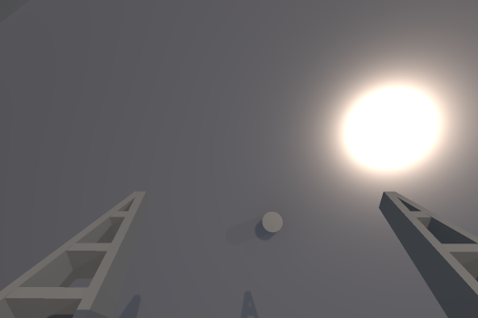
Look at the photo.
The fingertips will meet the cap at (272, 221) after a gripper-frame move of 0.031 metres right, 0.127 metres down and 0.126 metres forward.
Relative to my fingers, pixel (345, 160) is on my right.
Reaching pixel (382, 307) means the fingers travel 0.131 metres right, 0.186 metres down and 0.077 metres forward.
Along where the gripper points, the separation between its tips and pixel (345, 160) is 0.176 metres.
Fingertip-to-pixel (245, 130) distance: 0.230 metres.
